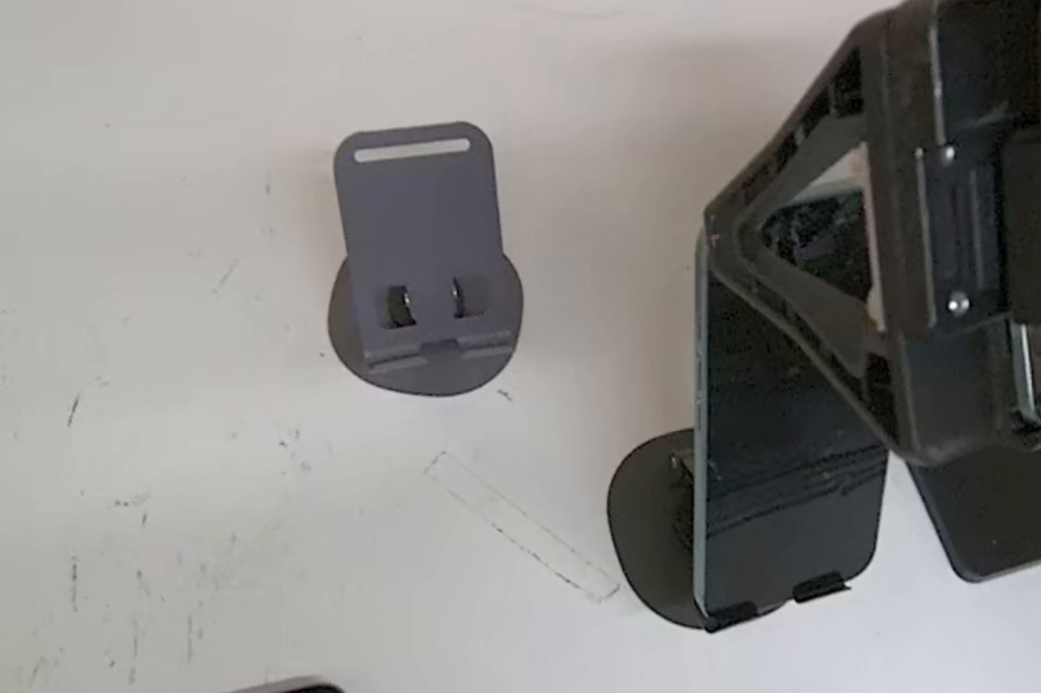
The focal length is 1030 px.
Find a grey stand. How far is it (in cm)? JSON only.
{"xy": [422, 310], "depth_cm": 39.6}
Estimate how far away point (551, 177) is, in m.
0.493
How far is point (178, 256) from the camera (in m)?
0.445
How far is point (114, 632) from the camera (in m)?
0.374
